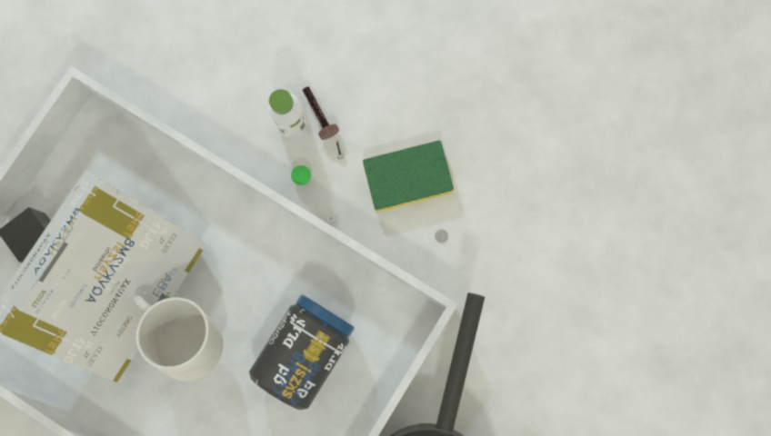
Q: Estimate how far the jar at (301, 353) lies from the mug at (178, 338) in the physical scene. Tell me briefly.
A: Around 16.8 centimeters, point to point.
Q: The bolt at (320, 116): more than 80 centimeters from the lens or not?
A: Yes.
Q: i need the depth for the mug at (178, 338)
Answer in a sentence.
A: Its depth is about 110.1 centimeters.
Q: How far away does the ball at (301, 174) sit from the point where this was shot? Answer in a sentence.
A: Its depth is about 115.8 centimeters.
